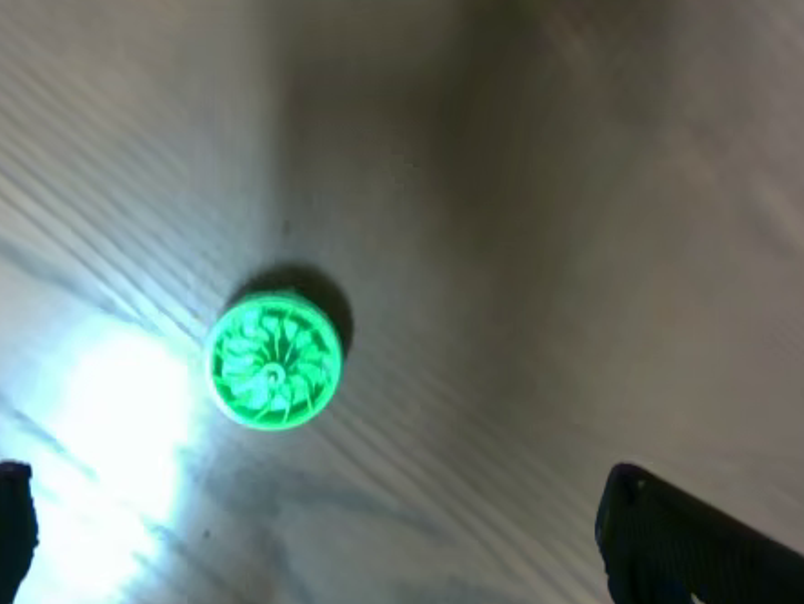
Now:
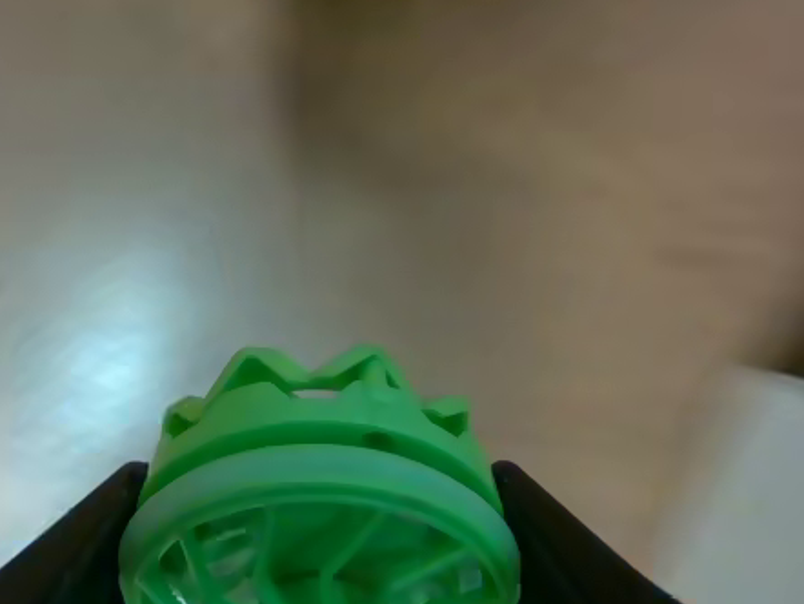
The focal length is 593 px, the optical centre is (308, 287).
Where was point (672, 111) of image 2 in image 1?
out of view
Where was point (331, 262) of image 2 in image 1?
[610, 282]
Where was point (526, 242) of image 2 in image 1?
[785, 311]
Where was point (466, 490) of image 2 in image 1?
moved
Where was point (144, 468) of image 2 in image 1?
on the gripper
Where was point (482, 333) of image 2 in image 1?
[720, 386]
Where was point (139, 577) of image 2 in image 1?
on the gripper
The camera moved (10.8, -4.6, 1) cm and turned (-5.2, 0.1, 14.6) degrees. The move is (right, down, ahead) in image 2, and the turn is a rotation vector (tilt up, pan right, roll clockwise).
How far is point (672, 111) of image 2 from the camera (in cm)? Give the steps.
Same point in image 1: out of view, so can't triangulate
Depth: about 22.9 cm
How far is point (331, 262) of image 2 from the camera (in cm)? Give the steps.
Same point in image 1: (610, 282)
Lens distortion: small
Without the rotation = (610, 282) rotated by (5.2, -0.1, -14.6) degrees = (594, 152)
Parallax in x = 594 - 331 = 263 px
Pixels from centre = 594 - 308 = 286 px
Depth = (focal length * move right - pixels from centre * move ahead) / parallax = (593 * 10.8 - 286 * 1) / 263 = (6404.4 - 286) / 263 = 6118.4 / 263 = 23.3 cm
